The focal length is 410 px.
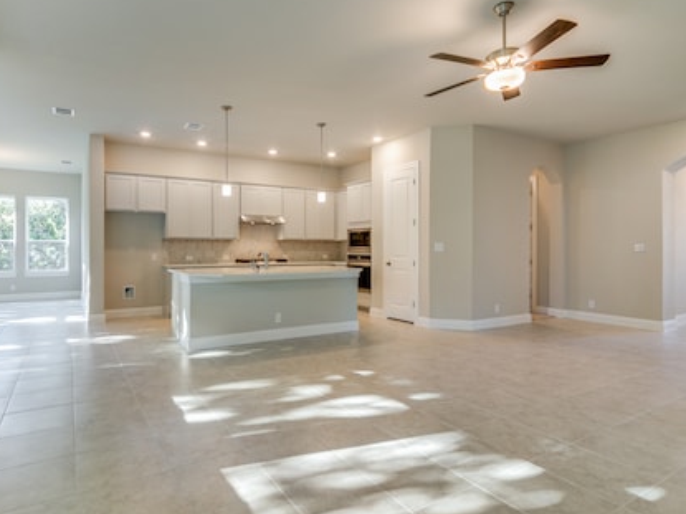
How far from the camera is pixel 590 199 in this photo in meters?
7.48

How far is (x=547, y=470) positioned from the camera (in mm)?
2443

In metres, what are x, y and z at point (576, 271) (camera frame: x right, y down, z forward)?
(3.95, 0.24, 7.70)

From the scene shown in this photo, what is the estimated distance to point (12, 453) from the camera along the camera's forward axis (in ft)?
7.37

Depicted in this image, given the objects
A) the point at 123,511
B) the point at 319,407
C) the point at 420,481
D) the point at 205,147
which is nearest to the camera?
the point at 123,511

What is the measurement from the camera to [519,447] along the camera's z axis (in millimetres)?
2707

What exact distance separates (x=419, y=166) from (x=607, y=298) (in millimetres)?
3755

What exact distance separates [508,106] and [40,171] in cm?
960

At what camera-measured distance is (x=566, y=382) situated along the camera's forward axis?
407cm

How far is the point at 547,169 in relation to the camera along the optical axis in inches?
299

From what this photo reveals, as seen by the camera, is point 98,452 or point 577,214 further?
point 577,214

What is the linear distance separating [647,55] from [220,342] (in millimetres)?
5337

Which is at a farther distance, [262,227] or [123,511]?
[262,227]

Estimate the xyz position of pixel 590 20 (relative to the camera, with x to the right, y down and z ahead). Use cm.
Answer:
(195, -190, 354)

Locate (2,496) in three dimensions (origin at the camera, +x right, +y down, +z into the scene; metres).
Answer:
(-1.68, 1.18, 1.85)

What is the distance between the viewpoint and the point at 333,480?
220cm

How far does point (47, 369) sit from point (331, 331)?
351 centimetres

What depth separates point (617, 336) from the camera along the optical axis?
20.6 ft

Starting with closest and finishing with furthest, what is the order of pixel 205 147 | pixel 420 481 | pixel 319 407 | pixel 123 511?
pixel 123 511 < pixel 420 481 < pixel 319 407 < pixel 205 147

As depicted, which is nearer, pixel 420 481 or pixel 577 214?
pixel 420 481

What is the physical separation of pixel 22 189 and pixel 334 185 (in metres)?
7.11

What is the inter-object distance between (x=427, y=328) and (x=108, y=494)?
17.1 ft

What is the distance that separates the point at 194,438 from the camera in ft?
8.39
